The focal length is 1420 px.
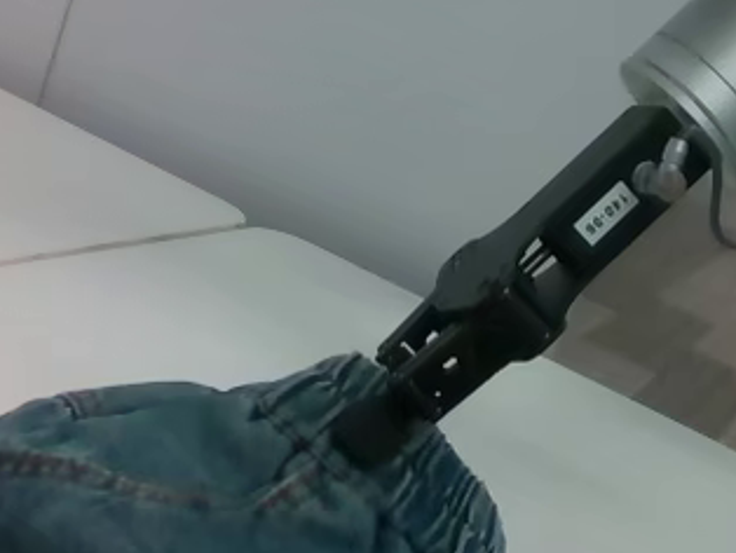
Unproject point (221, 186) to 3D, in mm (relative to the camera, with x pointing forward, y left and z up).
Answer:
(890, 90, 56)

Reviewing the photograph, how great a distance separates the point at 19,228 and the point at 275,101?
218 millimetres

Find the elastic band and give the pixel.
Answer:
(432, 504)

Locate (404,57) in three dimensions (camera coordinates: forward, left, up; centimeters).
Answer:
(83.3, -2.1, 12.8)

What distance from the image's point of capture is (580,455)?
66.7 cm

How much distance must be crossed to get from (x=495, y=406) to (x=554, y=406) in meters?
0.045

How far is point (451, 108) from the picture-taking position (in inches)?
32.53

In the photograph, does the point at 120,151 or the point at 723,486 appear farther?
the point at 120,151

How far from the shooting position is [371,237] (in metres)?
0.858

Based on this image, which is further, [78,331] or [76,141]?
[76,141]

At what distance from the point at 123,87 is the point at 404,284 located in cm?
21.9

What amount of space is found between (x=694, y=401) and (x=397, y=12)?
2.280m

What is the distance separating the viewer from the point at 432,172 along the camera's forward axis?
837 mm

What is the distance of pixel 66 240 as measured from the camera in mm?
704

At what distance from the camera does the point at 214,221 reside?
81.9 centimetres

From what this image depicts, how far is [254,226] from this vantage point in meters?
0.883

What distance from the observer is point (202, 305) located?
2.245 feet

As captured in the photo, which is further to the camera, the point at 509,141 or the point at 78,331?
the point at 509,141
